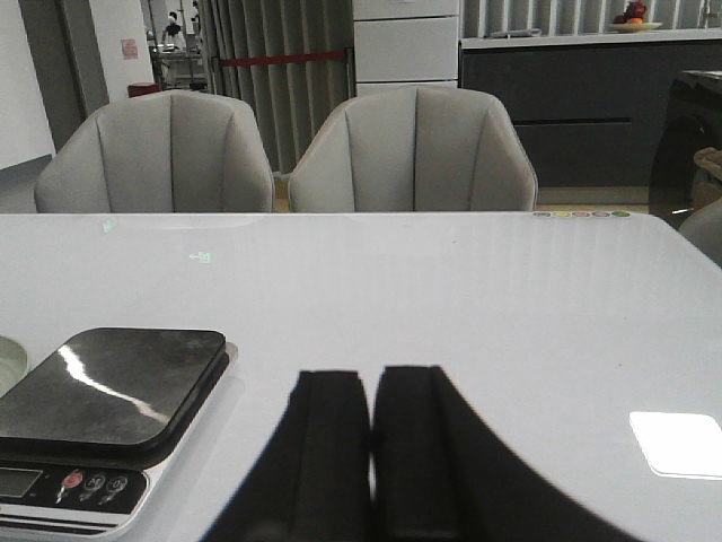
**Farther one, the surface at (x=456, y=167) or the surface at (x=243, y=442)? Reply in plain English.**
That's the surface at (x=456, y=167).

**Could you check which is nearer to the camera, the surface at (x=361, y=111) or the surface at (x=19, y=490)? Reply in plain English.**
Going with the surface at (x=19, y=490).

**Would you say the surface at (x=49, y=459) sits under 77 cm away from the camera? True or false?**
true

